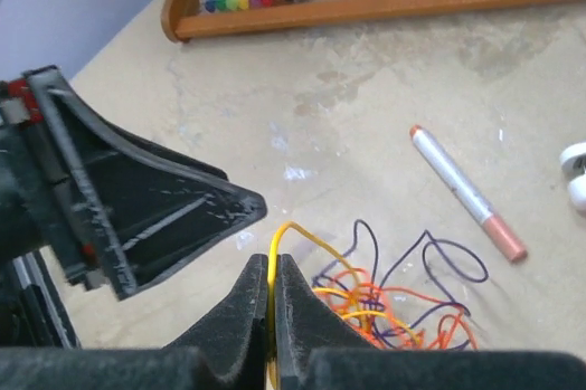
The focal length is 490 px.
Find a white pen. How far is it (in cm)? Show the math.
Pixel: (446, 169)
Opposite edges: (413, 126), (520, 258)
Size in pixels = sqrt((520 - 413)^2 + (258 - 126)^2) = 170 px
Physical size ≈ 12.3 cm
Distance = focal length * physical size / size in pixels = 490 * 12.3 / 170 = 35.5 cm
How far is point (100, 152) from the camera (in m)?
0.20
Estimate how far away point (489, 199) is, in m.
0.34
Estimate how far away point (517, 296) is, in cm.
31.1
